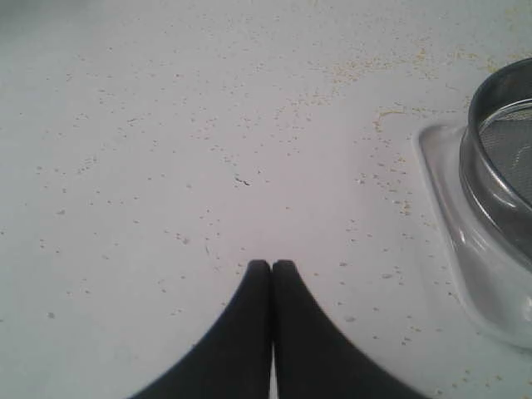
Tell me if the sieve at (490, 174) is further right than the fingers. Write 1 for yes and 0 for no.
1
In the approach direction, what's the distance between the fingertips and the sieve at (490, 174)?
13.2 centimetres
